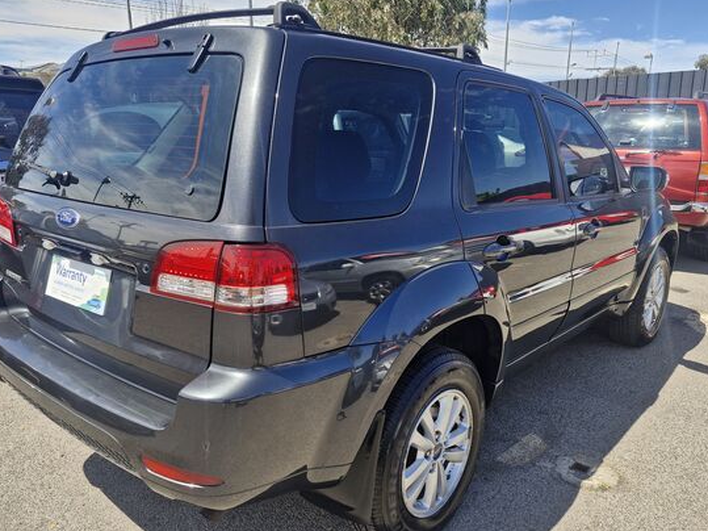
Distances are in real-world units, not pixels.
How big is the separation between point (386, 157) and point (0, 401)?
2710 mm

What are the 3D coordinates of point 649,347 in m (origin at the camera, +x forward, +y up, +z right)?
(4.49, -0.63, 2.25)

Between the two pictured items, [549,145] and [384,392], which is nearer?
[384,392]

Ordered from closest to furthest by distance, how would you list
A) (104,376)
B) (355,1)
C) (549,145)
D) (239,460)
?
(239,460) < (104,376) < (549,145) < (355,1)

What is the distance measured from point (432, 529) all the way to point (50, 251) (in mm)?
1811

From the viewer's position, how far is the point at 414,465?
2.22 m

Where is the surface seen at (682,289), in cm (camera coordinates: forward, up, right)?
(615, -25, 341)

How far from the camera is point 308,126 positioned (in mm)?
1827

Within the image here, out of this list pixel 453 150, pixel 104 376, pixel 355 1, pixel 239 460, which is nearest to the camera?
pixel 239 460

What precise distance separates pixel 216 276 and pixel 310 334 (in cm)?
32

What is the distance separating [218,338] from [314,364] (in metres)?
0.29

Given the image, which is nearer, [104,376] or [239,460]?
[239,460]

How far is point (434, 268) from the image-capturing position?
2167 mm

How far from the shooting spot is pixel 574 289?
10.8ft

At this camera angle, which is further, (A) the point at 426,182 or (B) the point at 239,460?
(A) the point at 426,182

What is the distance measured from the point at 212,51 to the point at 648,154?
5917 millimetres

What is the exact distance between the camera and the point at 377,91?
213cm

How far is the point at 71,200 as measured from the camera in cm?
211

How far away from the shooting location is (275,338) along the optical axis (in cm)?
168

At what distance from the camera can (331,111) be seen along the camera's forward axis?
1922 mm

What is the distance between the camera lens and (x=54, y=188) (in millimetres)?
2224

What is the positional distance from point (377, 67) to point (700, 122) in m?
5.72

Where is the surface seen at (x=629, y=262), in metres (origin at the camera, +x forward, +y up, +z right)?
(3.92, 0.02, 1.83)
